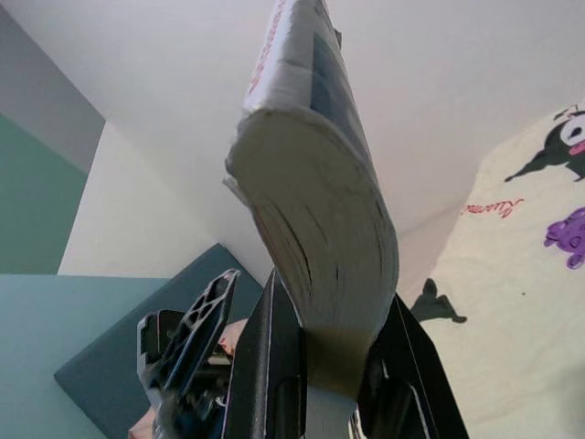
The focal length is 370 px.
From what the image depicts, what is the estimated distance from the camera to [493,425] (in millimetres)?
361

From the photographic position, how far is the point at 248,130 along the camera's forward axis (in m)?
0.06

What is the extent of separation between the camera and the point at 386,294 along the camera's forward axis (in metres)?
0.07

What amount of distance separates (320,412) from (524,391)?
387 mm

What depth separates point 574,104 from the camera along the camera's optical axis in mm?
765

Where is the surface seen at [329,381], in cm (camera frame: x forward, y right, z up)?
(7.4, 0.8, -3.4)

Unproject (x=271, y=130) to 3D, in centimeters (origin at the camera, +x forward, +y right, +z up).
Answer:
(6.0, -0.3, 1.4)

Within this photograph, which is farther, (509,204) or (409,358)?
(509,204)

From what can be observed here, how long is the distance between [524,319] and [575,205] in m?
0.23

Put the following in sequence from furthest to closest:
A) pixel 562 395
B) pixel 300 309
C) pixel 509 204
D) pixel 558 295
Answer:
pixel 509 204, pixel 558 295, pixel 562 395, pixel 300 309

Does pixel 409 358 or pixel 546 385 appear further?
pixel 546 385

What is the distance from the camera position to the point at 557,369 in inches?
13.96

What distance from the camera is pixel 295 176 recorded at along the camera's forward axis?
0.06 metres

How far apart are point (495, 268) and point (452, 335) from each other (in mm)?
139

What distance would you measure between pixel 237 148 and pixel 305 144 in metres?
0.01

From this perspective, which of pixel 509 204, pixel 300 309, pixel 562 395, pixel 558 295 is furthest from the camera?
pixel 509 204

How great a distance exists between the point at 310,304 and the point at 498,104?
37.08 inches

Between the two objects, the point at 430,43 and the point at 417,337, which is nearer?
the point at 417,337

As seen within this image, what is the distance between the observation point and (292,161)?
0.206 feet

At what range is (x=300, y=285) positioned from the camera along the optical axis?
0.06 metres

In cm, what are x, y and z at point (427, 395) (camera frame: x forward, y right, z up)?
(6.3, 2.4, -3.1)

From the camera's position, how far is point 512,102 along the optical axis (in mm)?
821

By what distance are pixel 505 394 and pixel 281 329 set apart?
0.41 m
